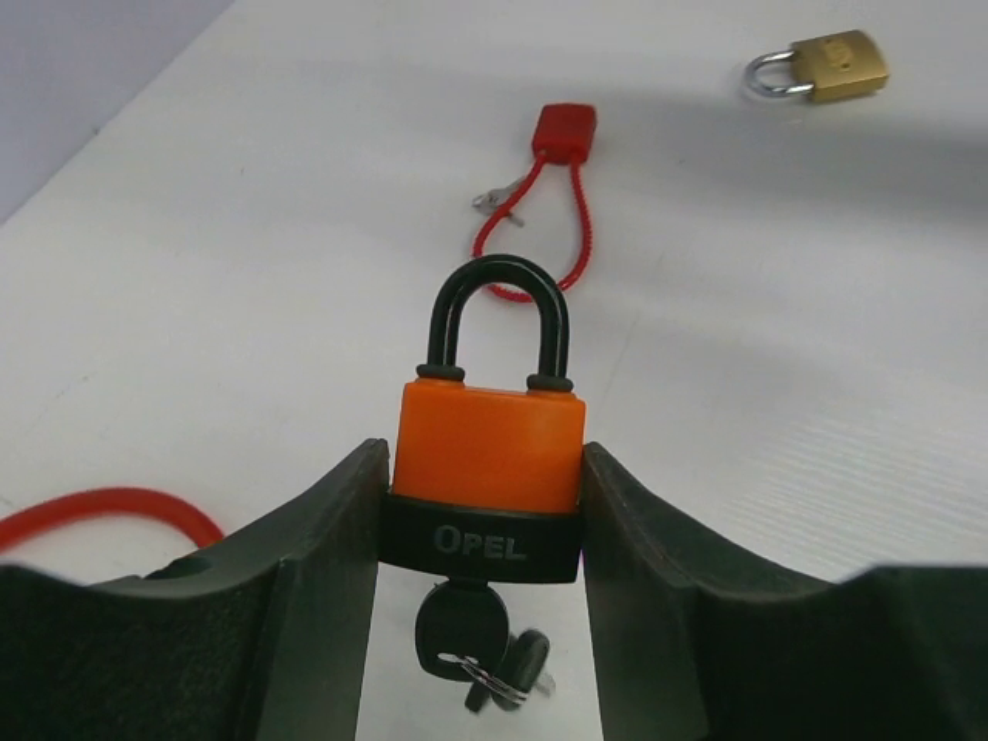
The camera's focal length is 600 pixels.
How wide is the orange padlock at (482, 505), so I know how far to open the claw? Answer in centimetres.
Approx. 4.0 cm.
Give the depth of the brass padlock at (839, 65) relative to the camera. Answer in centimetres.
Approx. 33.8 cm.
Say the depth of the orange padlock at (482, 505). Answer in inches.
Approx. 5.0 in.
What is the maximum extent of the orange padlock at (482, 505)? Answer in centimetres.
Approx. 7.1 cm.
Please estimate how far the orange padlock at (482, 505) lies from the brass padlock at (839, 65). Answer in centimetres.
Approx. 35.5 cm.
